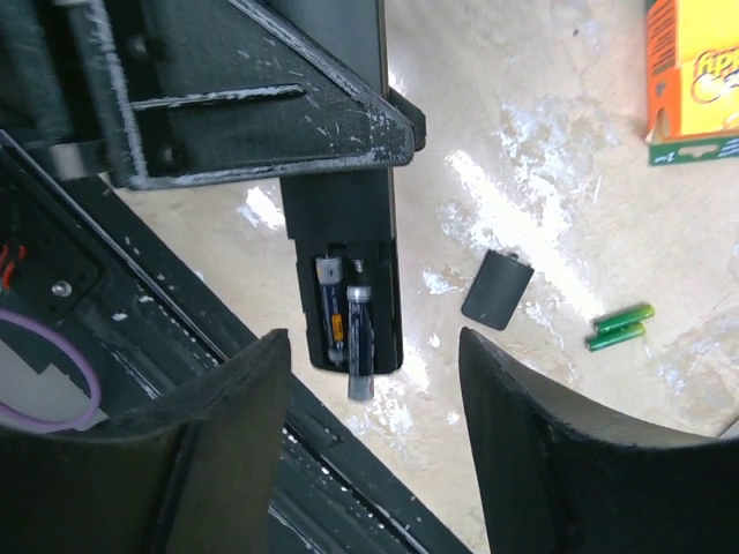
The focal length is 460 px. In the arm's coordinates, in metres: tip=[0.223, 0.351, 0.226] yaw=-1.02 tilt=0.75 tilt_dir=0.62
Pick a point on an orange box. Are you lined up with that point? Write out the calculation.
Orange box: at (693, 81)
Spot straight below the gripper: (377, 327)
Offset right in the image ≈ 0.186 m
Offset up in the image ≈ 0.125 m
Image right, in the arm's axes = (cos(yaw), sin(yaw)) = (cos(-1.02), sin(-1.02)) = (0.523, -0.852)
Image up, in the arm's axes = (-sin(yaw), cos(yaw)) = (0.852, 0.523)
Move = offset right · image right + offset up · image up = 0.186 · (0.523, -0.852) + 0.125 · (0.852, 0.523) = (0.204, -0.093) m
New position = tip + move = (0.223, 0.351) + (0.204, -0.093) = (0.427, 0.258) m
Length of the move = √(0.204² + (-0.093)²) = 0.224 m
Lined up (within 0.02 m)? 0.224 ≥ 0.02, so no
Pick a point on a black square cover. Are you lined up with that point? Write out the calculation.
Black square cover: at (498, 289)
Spot straight below the gripper: (377, 327)
Offset right in the image ≈ 0.079 m
Offset up in the image ≈ -0.011 m (measured in the arm's xy plane; from this camera angle, the point appears above the landing spot)
Image right, in the arm's axes = (cos(yaw), sin(yaw)) = (cos(-1.02), sin(-1.02)) = (0.523, -0.852)
Image up, in the arm's axes = (-sin(yaw), cos(yaw)) = (0.852, 0.523)
Move = offset right · image right + offset up · image up = 0.079 · (0.523, -0.852) + (-0.011) · (0.852, 0.523) = (0.032, -0.073) m
New position = tip + move = (0.223, 0.351) + (0.032, -0.073) = (0.255, 0.278) m
Length of the move = √(0.032² + (-0.073)²) = 0.080 m
Lined up (within 0.02 m)? 0.080 ≥ 0.02, so no
